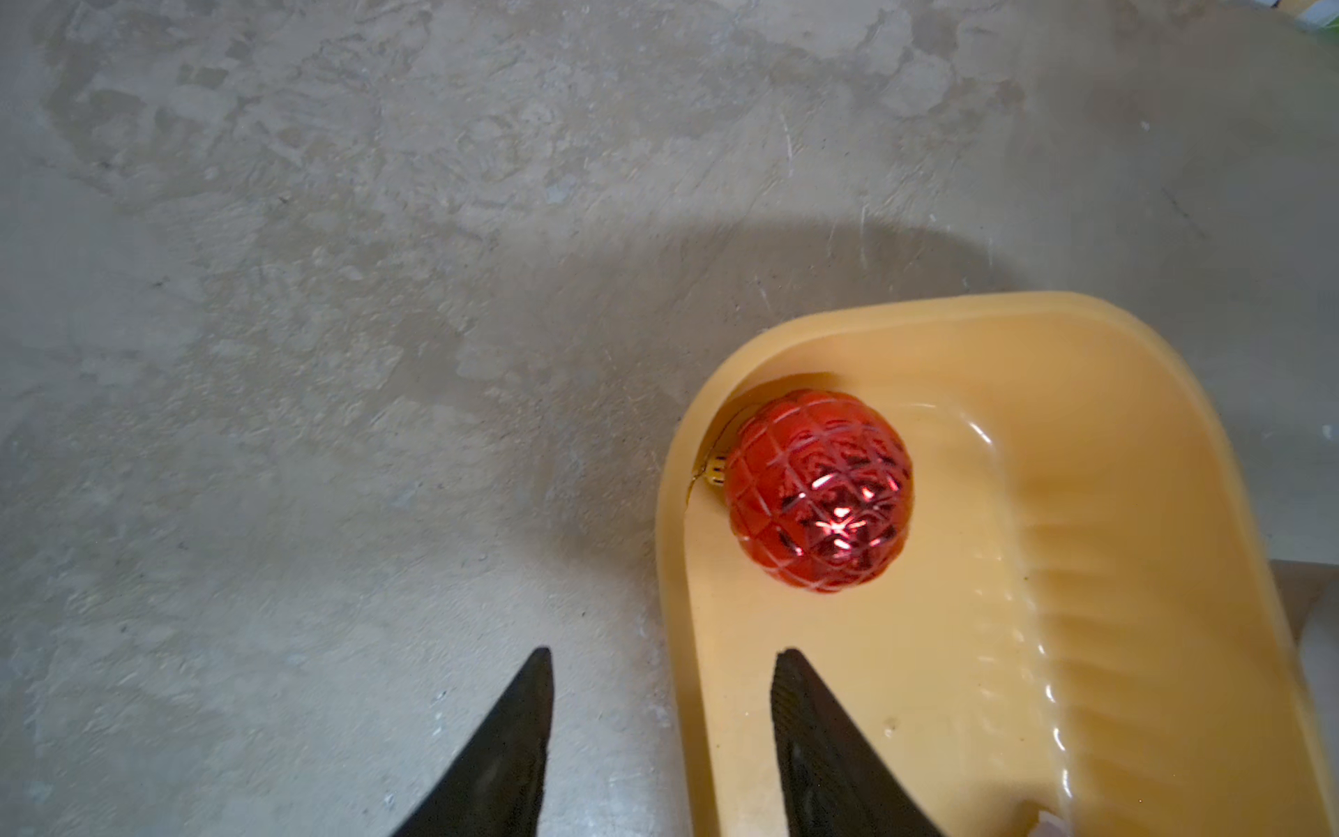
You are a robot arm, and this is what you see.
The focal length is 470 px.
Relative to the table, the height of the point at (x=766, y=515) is 0.043 m.
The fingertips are 0.066 m off the table.
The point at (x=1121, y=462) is 0.041 m above the table.
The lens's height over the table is 0.167 m.
